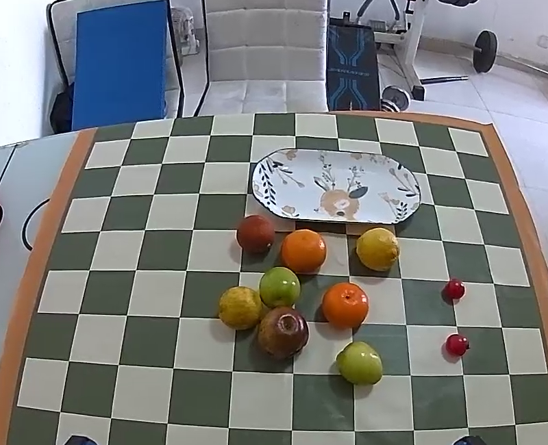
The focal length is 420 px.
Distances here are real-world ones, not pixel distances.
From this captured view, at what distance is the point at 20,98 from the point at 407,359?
1205 mm

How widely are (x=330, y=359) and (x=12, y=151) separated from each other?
78.7 centimetres

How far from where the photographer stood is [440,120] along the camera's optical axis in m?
0.825

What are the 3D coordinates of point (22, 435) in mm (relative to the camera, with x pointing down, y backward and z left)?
(274, -447, 352)

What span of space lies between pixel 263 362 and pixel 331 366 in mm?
89

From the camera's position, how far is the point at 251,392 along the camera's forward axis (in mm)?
493

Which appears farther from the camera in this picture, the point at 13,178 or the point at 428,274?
the point at 13,178

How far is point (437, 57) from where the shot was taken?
2384mm

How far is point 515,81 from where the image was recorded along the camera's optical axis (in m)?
2.306

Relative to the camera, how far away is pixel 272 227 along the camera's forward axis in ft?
1.985

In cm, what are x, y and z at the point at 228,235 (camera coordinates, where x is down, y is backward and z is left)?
(1.9, -63.9, 6.9)

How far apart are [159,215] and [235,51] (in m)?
0.875

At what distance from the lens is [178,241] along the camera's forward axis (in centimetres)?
63.3

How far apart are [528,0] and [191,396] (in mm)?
2804

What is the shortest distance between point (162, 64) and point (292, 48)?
1.376ft

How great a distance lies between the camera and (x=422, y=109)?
79.11 inches

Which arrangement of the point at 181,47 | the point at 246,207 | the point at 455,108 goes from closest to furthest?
1. the point at 246,207
2. the point at 455,108
3. the point at 181,47

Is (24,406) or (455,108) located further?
(455,108)

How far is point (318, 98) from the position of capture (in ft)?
4.375

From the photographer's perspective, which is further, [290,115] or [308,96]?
[308,96]

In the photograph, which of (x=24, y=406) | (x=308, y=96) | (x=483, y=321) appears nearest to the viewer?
(x=24, y=406)

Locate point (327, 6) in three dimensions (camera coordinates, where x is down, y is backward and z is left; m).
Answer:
(-0.701, -1.211, -0.164)

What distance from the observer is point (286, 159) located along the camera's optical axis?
0.713 m
